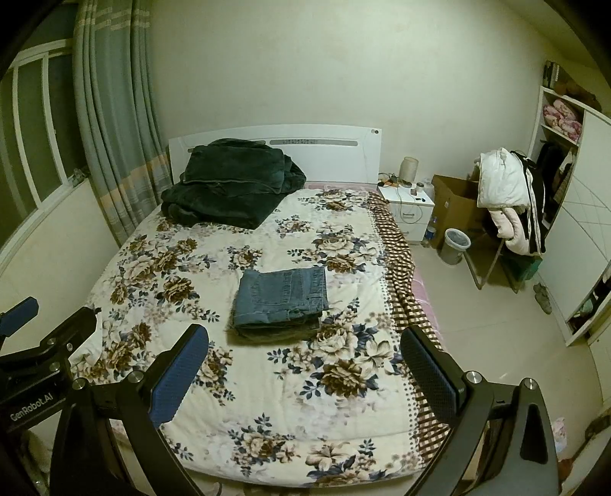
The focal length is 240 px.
- How far from the camera would you say the surface at (x=391, y=127) is?
1) 0.3m
2) 3.4m
3) 0.7m
4) 1.6m
- 4
- I'm trying to tell which is farther from the camera, the surface at (x=431, y=205) or the surface at (x=343, y=87).
1) the surface at (x=343, y=87)
2) the surface at (x=431, y=205)
- 2
- how far away is the surface at (x=396, y=83) from the camera in this shot
1) 0.8m
2) 0.5m
3) 1.3m
4) 2.2m
- 3
- Can you tell how far the surface at (x=293, y=201) is from the camera?
1) 1.6m
2) 0.7m
- 1
